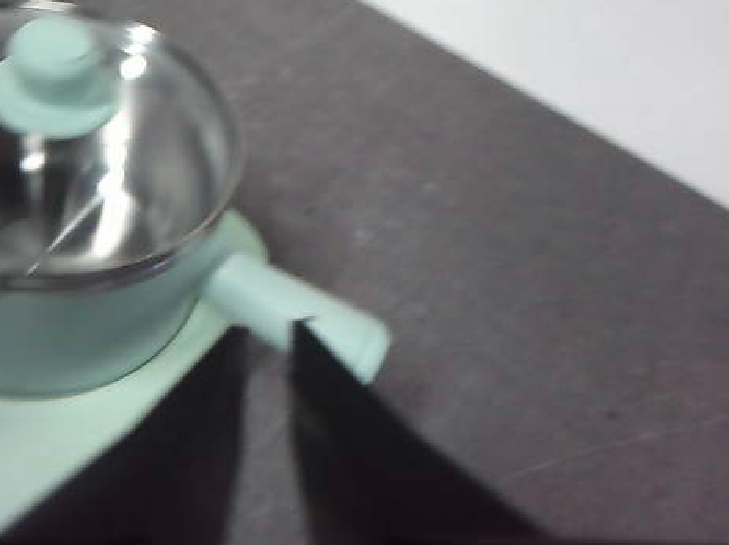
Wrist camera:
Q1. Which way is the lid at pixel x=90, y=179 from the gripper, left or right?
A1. left

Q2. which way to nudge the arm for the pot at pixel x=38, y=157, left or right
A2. left

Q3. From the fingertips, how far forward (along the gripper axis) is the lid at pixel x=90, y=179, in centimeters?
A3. 18.5

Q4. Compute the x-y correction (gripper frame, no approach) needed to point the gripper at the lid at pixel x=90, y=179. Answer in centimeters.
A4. left: 7.7, down: 4.1

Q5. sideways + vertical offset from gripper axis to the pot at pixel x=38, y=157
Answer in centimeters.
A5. left: 9.7, down: 2.9

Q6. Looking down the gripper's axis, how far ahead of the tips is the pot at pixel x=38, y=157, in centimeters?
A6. 18.0

